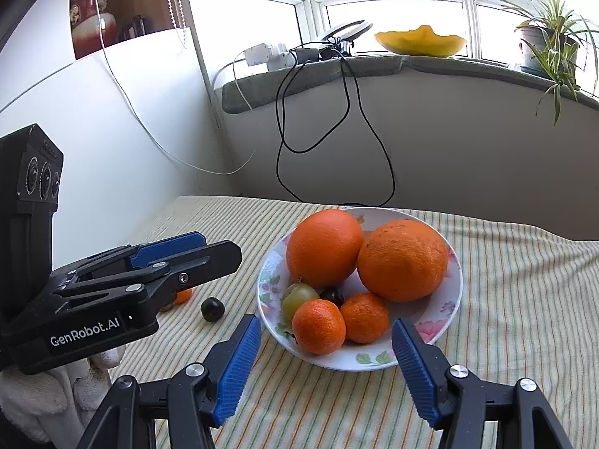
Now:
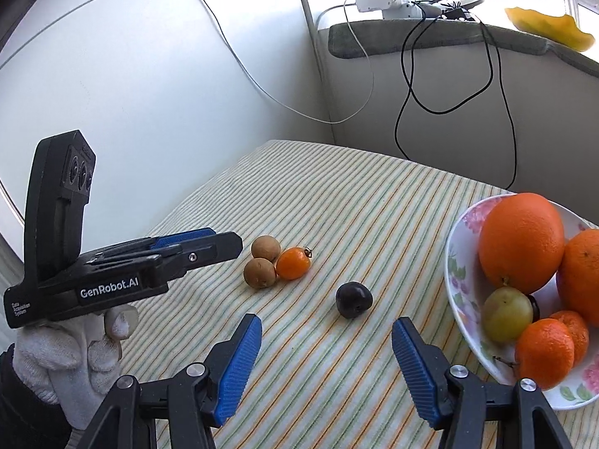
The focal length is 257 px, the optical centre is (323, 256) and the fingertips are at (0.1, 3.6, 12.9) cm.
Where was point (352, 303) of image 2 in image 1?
[209, 311]
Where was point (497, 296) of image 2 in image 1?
[287, 291]
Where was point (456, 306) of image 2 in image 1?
[261, 302]
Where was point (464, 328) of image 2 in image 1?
[264, 316]
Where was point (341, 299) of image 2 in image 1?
[203, 310]
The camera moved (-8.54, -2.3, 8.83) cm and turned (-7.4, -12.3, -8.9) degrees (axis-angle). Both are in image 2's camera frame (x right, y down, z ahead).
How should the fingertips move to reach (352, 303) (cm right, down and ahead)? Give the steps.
Same point in image 1: (209, 311)
Lens distortion: too large to triangulate
Depth ≈ 16.9 cm
Right of the camera = (x − centre x) × depth / focal length = (352 − 323) × 16.9 / 257 = 1.9 cm
Down from the camera = (y − centre y) × depth / focal length = (303 − 256) × 16.9 / 257 = 3.1 cm
Offset = (right, down, depth) − fingertips = (1.9, 3.1, 16.9) − (0.1, 3.6, 12.9) = (1.8, -0.5, 4.0) cm
Would closing now pinch that exact spot? no
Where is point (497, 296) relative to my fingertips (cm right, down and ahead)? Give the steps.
Same point in image 1: (287, 291)
Lens distortion: too large to triangulate
Depth ≈ 12.0 cm
Right of the camera ≈ 9.8 cm
Down from the camera ≈ 2.3 cm
Offset = (right, down, depth) − fingertips = (9.8, 2.3, 12.0) − (0.1, 3.6, 12.9) = (9.7, -1.3, -0.9) cm
Would closing now pinch that exact spot? no
